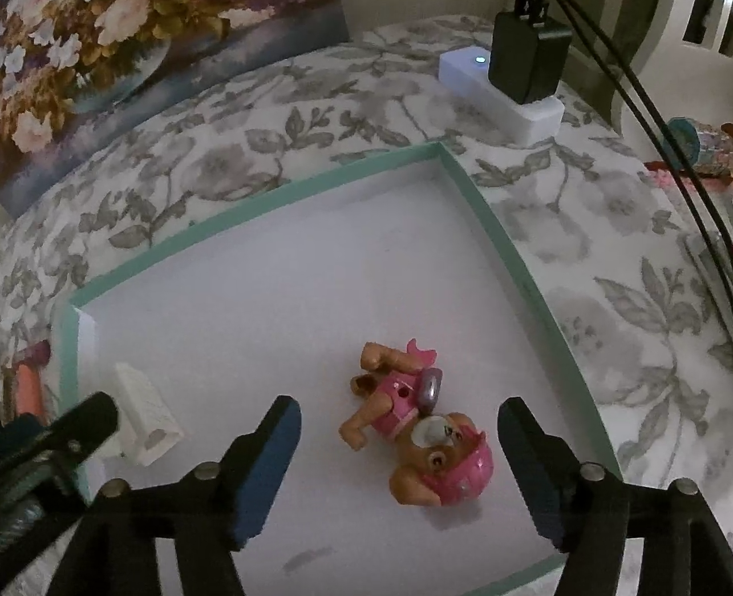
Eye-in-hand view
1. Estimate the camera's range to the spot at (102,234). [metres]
0.261 m
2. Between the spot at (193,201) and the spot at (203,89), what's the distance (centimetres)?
20.6 cm
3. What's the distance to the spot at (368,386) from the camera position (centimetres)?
16.3 cm
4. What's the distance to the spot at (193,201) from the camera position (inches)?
9.9 in
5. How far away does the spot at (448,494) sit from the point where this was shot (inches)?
4.6 in
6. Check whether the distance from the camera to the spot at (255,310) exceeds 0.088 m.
Yes
